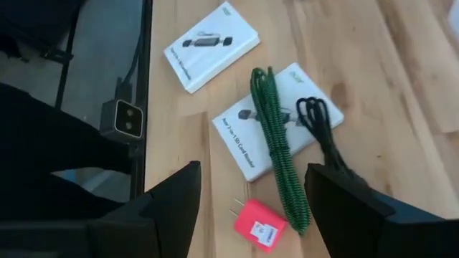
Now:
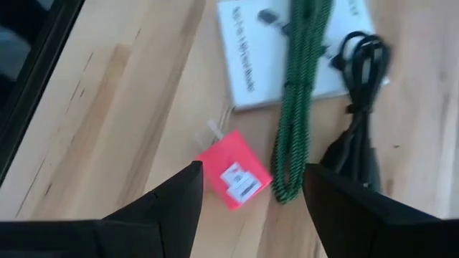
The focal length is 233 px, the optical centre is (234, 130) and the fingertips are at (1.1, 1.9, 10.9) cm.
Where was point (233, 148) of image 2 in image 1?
[251, 212]
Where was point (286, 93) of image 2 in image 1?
[272, 159]
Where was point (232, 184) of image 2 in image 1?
[259, 235]
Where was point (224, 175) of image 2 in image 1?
[252, 231]
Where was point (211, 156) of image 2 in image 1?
[240, 222]
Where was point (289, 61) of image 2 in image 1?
[266, 138]
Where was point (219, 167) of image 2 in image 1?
[248, 226]
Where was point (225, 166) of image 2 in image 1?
[251, 225]
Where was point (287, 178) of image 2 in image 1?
[295, 214]
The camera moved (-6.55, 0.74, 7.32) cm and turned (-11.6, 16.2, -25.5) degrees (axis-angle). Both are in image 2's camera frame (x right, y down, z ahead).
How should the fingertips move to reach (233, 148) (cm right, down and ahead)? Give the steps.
In image 1: (251, 212)
Lens distortion: small
With the camera's turn undone = (251, 212) rotated by (11.6, -16.2, 25.5) degrees = (160, 150)
Disparity in x = 160 - 233 = -73 px
Pixels from centre = 160 - 234 = -74 px
Depth = (focal length · move right - pixels from centre · move ahead) / disparity = (233 · (-6.55) - (-74) · 7.32) / (-73) = (-1526.15 - (-541.68)) / (-73) = -984.47 / (-73) = 13.5 cm
Right of the camera = (x - centre x) · depth / focal length = (233 - 234) · 13.5 / 233 = -0.1 cm
Down from the camera = (y - centre y) · depth / focal length = (148 - 130) · 13.5 / 233 = 1.0 cm
Offset = (right, down, depth) - fingertips = (-0.1, 1.0, 13.5) - (1.1, 1.9, 10.9) = (-1.2, -0.9, 2.6) cm
Between the fingers? no
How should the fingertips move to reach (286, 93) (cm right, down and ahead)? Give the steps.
In image 1: (272, 159)
Lens distortion: small
With the camera's turn undone = (272, 159) rotated by (11.6, -16.2, 25.5) degrees = (202, 112)
Disparity in x = 202 - 286 = -84 px
Pixels from centre = 202 - 234 = -32 px
Depth = (focal length · move right - pixels from centre · move ahead) / disparity = (233 · (-6.55) - (-32) · 7.32) / (-84) = (-1526.15 - (-234.24)) / (-84) = -1291.91 / (-84) = 15.4 cm
Right of the camera = (x - centre x) · depth / focal length = (286 - 234) · 15.4 / 233 = 3.4 cm
Down from the camera = (y - centre y) · depth / focal length = (93 - 130) · 15.4 / 233 = -2.4 cm
Offset = (right, down, depth) - fingertips = (3.4, -2.4, 15.4) - (1.1, 1.9, 10.9) = (2.3, -4.3, 4.5) cm
Between the fingers? no
